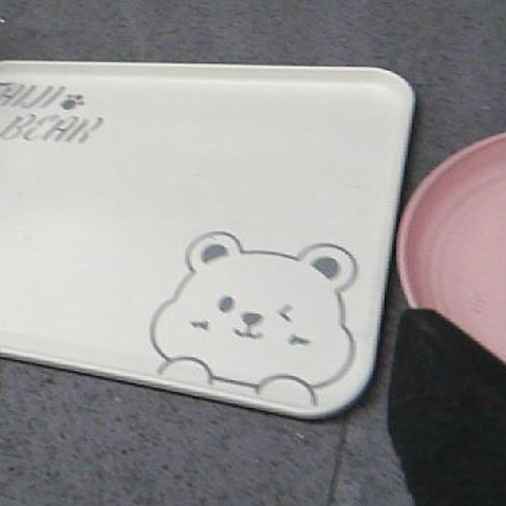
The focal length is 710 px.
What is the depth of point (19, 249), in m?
0.471
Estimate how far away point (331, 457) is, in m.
0.333
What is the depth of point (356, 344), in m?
0.366
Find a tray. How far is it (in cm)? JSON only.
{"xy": [177, 227], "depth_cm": 45.2}
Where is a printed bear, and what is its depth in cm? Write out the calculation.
Pixel: (253, 318)
Opposite edges: (174, 294), (347, 330)
Size in pixels = √((347 - 174)² + (330 - 294)²) = 177 px
Real size ≈ 10.1 cm
Distance = focal length × real size / size in pixels = 710 × 10.1 / 177 = 40.5 cm
